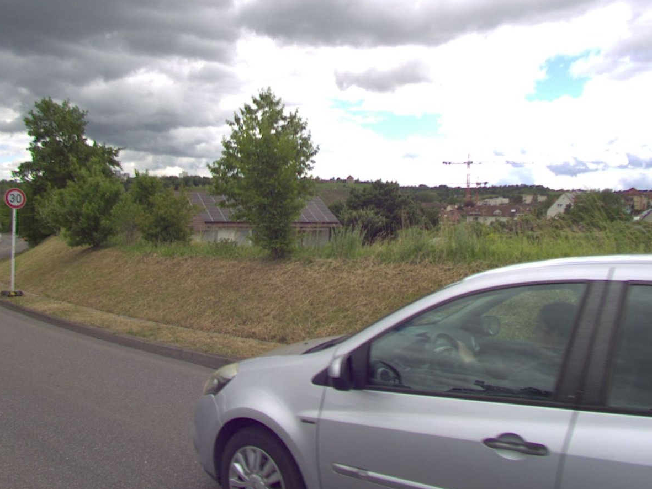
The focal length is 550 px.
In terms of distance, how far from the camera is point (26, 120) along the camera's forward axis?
46083 millimetres

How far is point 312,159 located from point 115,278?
624 centimetres

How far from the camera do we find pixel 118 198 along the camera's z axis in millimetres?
20275

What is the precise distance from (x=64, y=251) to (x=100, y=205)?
3.47 m

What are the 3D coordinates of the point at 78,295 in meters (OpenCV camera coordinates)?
(-6.74, 1.35, 14.52)

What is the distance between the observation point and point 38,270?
20.6m

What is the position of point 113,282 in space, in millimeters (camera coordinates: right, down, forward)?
(-5696, 991, 14381)

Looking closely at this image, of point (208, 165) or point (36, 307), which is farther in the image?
point (208, 165)

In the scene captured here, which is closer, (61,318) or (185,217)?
(61,318)

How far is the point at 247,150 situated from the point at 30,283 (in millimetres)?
10502

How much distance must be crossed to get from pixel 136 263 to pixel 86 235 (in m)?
6.15

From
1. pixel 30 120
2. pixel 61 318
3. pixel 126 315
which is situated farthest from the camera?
pixel 30 120

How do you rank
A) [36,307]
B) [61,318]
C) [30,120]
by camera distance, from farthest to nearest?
[30,120] > [36,307] > [61,318]

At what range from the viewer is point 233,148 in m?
14.1

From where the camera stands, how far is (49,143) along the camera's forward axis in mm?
46542

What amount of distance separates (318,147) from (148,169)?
13073 millimetres

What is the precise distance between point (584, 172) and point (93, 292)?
1177 centimetres

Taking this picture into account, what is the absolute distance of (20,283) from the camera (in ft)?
64.4

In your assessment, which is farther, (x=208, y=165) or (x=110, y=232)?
(x=110, y=232)

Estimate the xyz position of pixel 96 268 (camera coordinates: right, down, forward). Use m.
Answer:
(-7.07, 0.72, 16.50)

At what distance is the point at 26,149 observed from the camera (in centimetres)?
4658

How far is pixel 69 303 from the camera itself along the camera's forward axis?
13.1m

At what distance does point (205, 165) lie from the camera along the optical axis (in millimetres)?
14674
